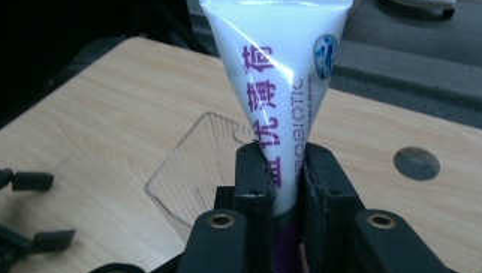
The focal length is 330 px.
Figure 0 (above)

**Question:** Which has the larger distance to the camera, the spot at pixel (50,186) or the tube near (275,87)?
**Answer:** the spot at pixel (50,186)

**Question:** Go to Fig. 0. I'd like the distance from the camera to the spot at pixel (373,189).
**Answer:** 35.0 cm

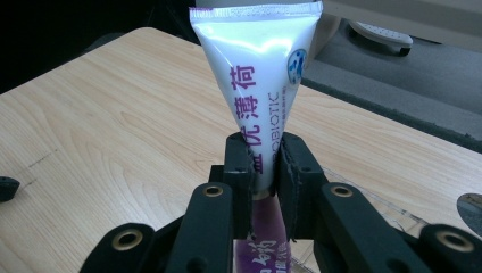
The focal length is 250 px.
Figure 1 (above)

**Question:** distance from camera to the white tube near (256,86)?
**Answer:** 8.0 cm

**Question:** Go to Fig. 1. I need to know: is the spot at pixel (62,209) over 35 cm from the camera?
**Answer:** no

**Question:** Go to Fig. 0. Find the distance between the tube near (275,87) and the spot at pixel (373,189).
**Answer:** 30.6 cm

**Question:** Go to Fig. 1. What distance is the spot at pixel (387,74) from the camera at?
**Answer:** 134.9 cm

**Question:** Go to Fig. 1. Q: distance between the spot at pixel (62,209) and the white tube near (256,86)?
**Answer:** 23.9 cm

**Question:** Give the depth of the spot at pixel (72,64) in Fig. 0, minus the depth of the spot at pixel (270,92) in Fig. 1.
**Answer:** 153.9 cm

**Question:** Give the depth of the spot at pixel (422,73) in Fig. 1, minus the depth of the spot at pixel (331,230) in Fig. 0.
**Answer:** 128.9 cm

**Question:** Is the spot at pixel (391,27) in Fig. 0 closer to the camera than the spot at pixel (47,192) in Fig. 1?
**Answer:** no

